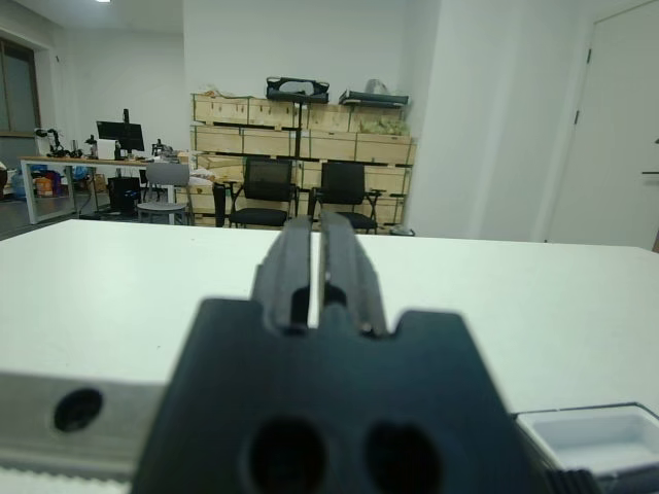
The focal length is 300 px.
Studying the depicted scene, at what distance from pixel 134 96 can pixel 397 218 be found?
12.069 ft

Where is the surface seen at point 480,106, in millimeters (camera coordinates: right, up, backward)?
(1566, 1317, -2813)

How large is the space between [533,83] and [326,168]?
2.039m

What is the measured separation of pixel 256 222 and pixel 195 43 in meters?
2.111

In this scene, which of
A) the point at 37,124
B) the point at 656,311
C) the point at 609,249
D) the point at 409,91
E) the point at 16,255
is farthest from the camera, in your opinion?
the point at 37,124

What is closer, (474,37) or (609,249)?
(609,249)

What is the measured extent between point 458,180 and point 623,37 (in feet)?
5.371

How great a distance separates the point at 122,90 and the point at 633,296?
5004 mm

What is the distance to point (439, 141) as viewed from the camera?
2.906 metres

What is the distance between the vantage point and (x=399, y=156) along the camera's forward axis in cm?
310.8

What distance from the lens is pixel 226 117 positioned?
313.6 cm

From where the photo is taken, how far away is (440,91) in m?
2.783

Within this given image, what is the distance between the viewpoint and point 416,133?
296.1 cm

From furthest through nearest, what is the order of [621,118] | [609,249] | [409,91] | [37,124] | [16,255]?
[37,124]
[409,91]
[621,118]
[609,249]
[16,255]

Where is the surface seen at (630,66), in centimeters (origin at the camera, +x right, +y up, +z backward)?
(250.3, 142.9, -224.4)

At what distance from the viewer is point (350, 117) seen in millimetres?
3133

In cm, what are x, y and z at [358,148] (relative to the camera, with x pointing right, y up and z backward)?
(48.1, 101.6, -309.8)

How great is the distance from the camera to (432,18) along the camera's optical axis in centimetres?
269.3

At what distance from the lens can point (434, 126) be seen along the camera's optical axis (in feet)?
9.407

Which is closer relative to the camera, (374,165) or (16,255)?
(16,255)

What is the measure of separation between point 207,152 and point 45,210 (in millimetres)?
2176

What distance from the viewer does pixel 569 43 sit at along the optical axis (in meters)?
2.654
